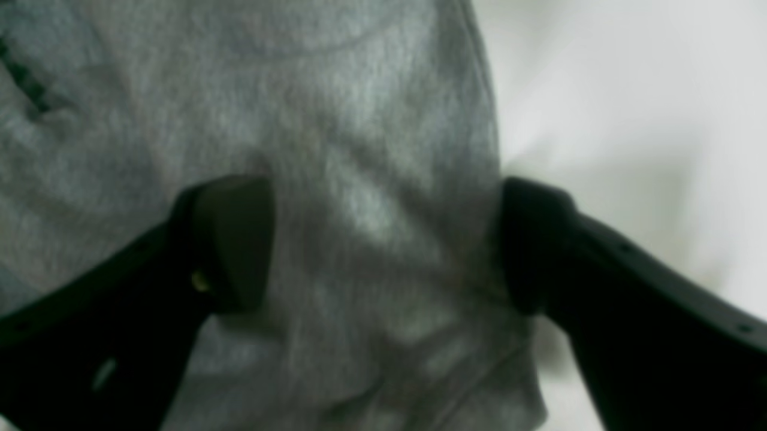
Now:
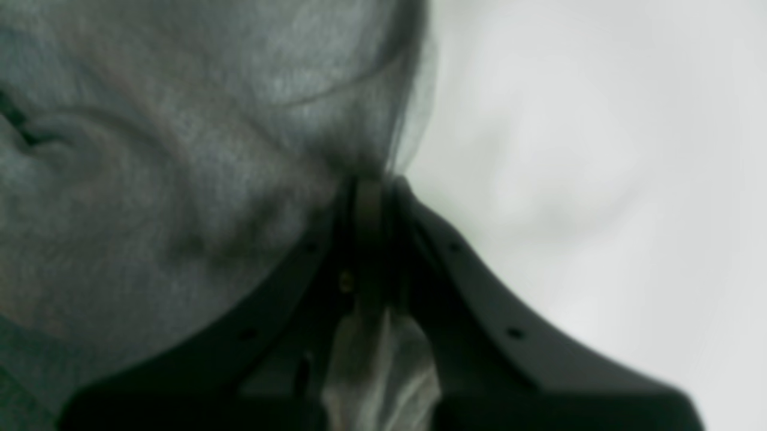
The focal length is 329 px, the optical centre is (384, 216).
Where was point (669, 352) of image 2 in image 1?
out of view
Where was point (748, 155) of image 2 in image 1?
out of view
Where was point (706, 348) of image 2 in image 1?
out of view
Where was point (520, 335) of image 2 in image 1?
on the gripper
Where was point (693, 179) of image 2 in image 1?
out of view
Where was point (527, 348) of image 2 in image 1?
on the gripper
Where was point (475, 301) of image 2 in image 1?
on the gripper
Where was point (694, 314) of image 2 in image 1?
out of view
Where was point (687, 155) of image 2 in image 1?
out of view
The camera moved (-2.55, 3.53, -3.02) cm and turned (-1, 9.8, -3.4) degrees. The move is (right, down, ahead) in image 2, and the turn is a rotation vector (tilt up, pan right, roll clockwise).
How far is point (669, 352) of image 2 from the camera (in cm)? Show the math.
In image 1: out of view, so can't triangulate
Depth by eye: about 15.2 cm
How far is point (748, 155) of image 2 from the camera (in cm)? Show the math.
In image 1: out of view, so can't triangulate
Depth by eye: about 15.0 cm
